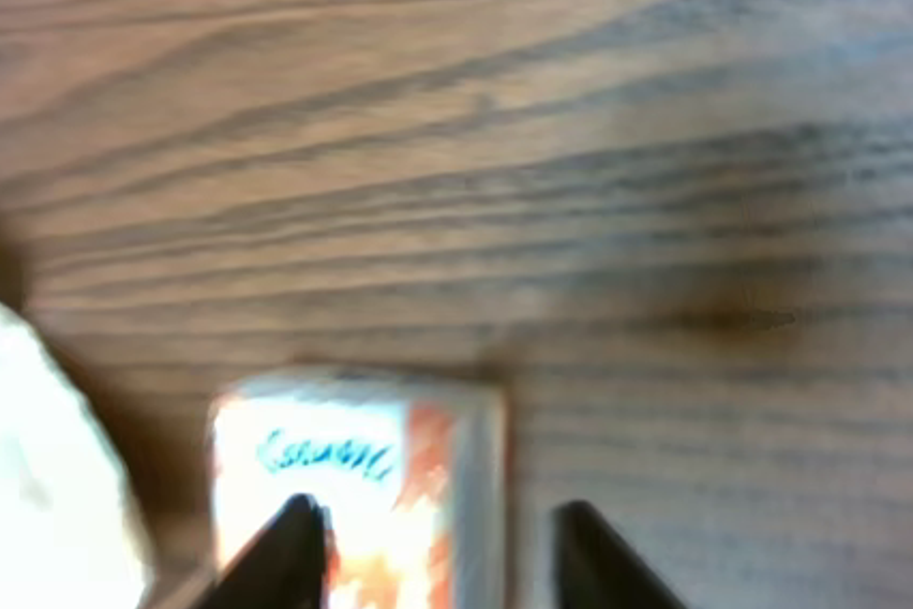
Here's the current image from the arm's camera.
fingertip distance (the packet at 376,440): 0.028 metres
